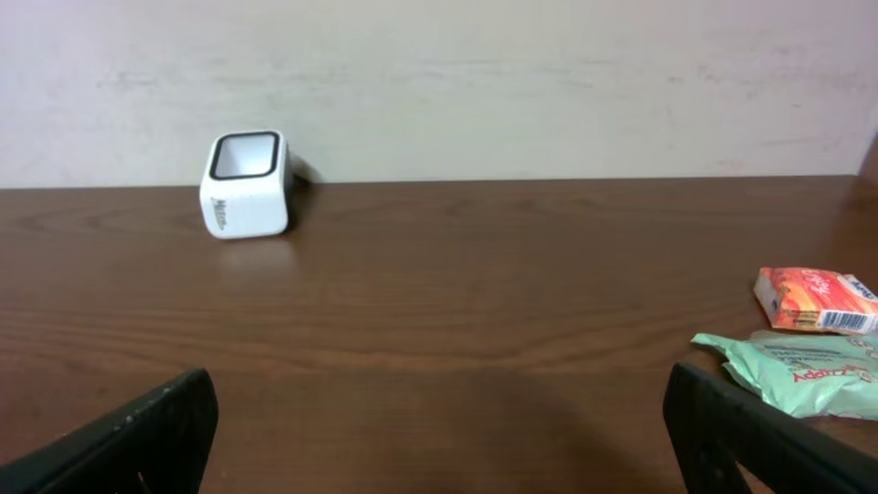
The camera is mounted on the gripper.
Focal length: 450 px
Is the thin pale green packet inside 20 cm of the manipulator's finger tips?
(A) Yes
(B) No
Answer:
(B)
